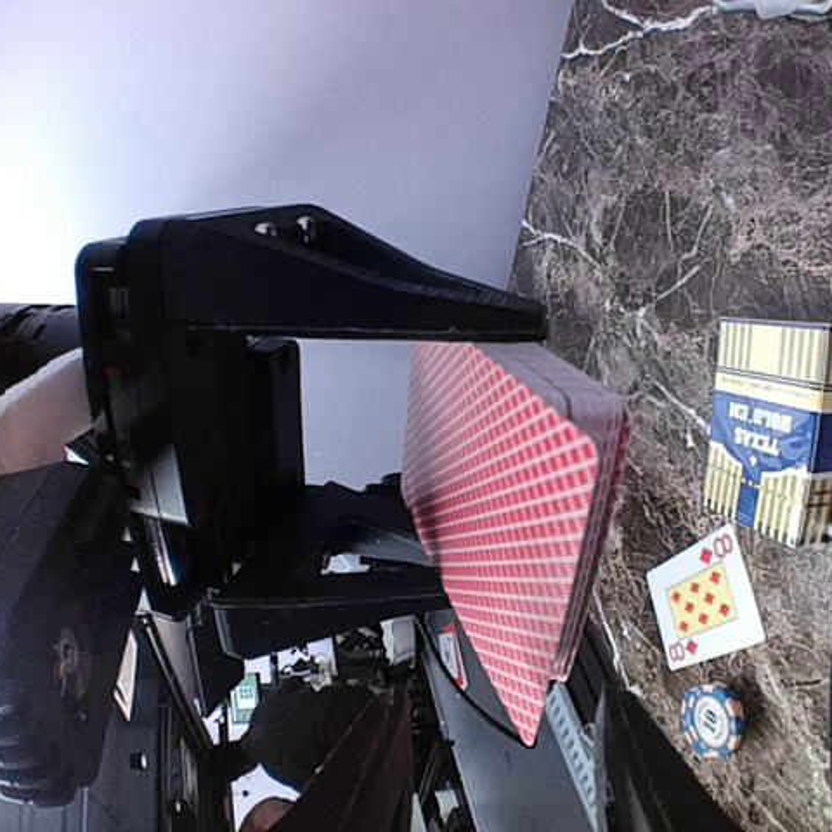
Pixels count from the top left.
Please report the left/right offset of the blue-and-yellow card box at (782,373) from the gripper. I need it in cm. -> 11.3 cm to the right, roughly.
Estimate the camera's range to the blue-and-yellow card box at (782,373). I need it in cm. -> The blue-and-yellow card box at (782,373) sits about 22.3 cm away.
